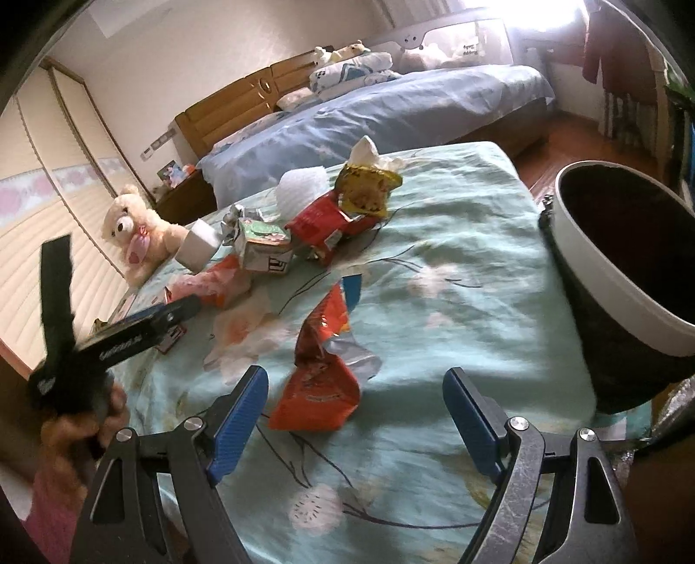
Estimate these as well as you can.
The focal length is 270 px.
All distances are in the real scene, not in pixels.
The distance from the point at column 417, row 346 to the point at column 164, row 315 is 0.182 metres.
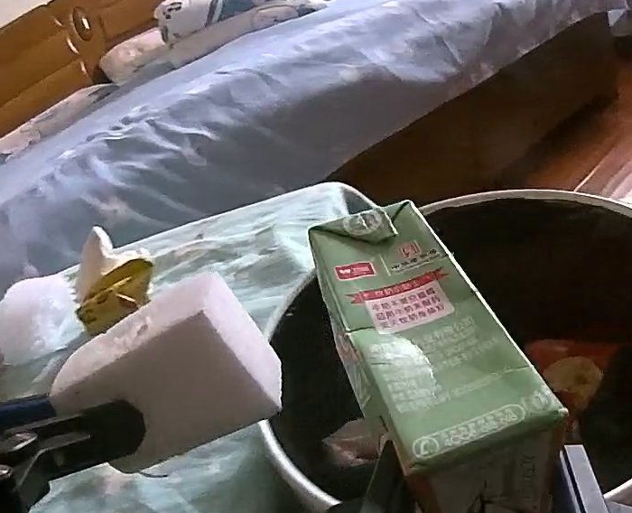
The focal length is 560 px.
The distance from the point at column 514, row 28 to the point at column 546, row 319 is 1.100 metres.
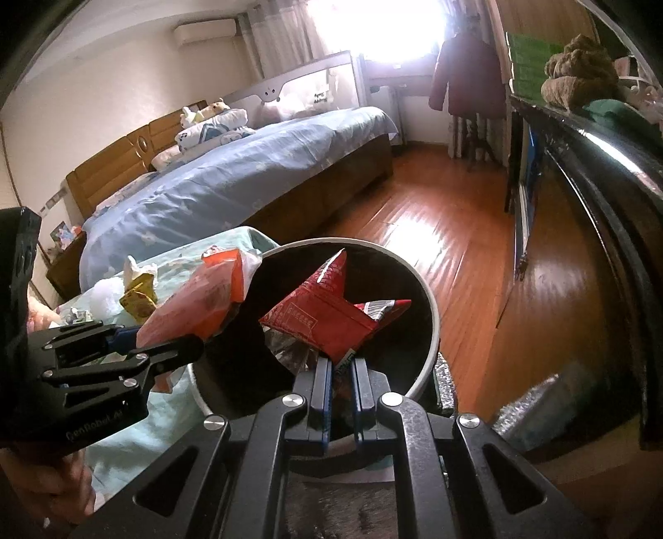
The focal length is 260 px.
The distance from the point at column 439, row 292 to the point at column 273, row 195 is 0.697 metres.
